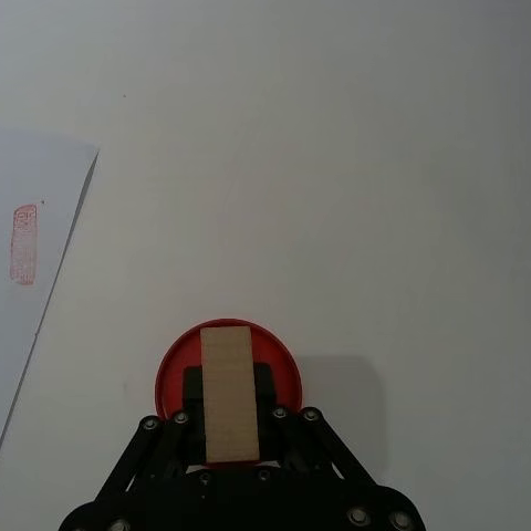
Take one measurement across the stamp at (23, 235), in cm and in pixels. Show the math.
Actual size ≈ 4.4 cm
Edges: (21, 284), (25, 205)
Apparent size = √((25 − 21)² + (284 − 205)²) = 79 px
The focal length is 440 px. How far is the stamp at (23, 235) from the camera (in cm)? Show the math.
Depth = focal length × actual size / apparent size = 440 × 4.4 / 79 = 24.5 cm
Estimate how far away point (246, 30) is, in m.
0.270
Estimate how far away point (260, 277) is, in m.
0.230
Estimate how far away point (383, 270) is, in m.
0.232
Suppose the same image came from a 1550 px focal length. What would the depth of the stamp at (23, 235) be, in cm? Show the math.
Depth = focal length × actual size / apparent size = 1550 × 4.4 / 79 = 86.3 cm
